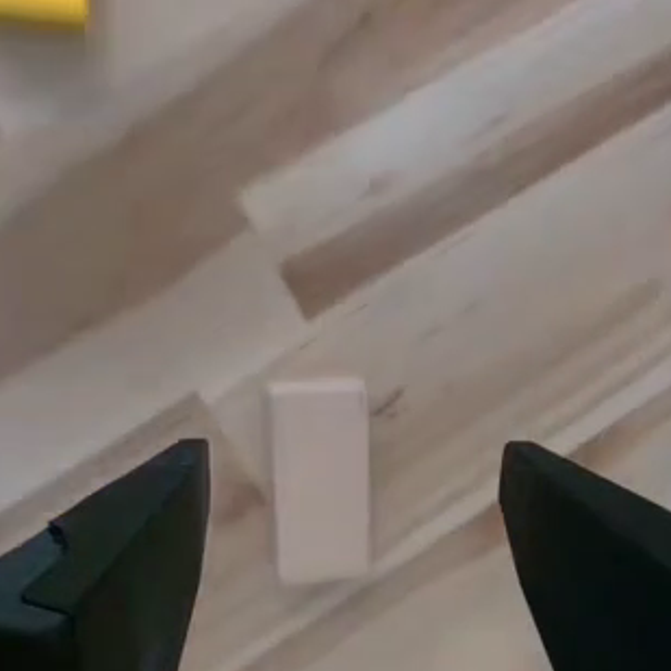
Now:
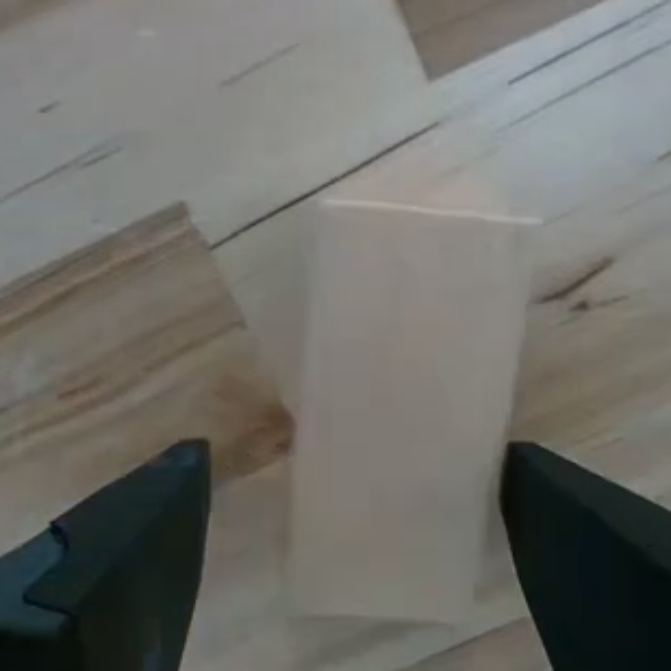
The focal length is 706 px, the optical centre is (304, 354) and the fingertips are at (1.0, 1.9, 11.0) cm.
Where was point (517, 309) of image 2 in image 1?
[364, 425]
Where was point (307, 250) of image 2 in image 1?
[258, 406]
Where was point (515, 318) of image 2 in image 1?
[364, 430]
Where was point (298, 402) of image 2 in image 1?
[269, 484]
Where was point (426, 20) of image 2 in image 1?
[303, 294]
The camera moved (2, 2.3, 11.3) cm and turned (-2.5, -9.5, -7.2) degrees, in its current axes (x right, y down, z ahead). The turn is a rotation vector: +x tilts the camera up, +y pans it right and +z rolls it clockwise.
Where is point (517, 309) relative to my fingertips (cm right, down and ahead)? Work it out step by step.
In image 1: (364, 425)
Lens distortion: small
With the camera's turn undone = (364, 425) rotated by (2.5, 9.5, 7.2) degrees = (476, 410)
Shift in y = 410 - 309 = 101 px
Pixels from centre = 410 - 354 = 56 px
Depth = (focal length * move down - pixels from centre * move ahead) / shift = (706 * 2.3 - 56 * 11.3) / 101 = (1623.8 - 632.8) / 101 = 991 / 101 = 9.8 cm
Right of the camera = (x - centre x) * depth / focal length = (517 - 304) * 9.8 / 706 = 3.0 cm
Down from the camera = (y - centre y) * depth / focal length = (309 - 354) * 9.8 / 706 = -0.6 cm
From the fingertips = (right, down, depth) - fingertips = (3.0, -0.6, 9.8) - (1.0, 1.9, 11.0) = (2.0, -2.5, -1.2) cm
Between the fingers? no
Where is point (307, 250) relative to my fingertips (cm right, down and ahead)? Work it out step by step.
In image 1: (258, 406)
Lens distortion: small
With the camera's turn undone = (258, 406) rotated by (2.5, 9.5, 7.2) degrees = (371, 376)
Shift in y = 376 - 250 = 126 px
Pixels from centre = 376 - 354 = 22 px
Depth = (focal length * move down - pixels from centre * move ahead) / shift = (706 * 2.3 - 22 * 11.3) / 126 = (1623.8 - 248.6) / 126 = 1375.2 / 126 = 10.9 cm
Right of the camera = (x - centre x) * depth / focal length = (307 - 304) * 10.9 / 706 = 0.0 cm
Down from the camera = (y - centre y) * depth / focal length = (250 - 354) * 10.9 / 706 = -1.6 cm
From the fingertips = (right, down, depth) - fingertips = (0.0, -1.6, 10.9) - (1.0, 1.9, 11.0) = (-1.0, -3.5, -0.1) cm
Between the fingers? no
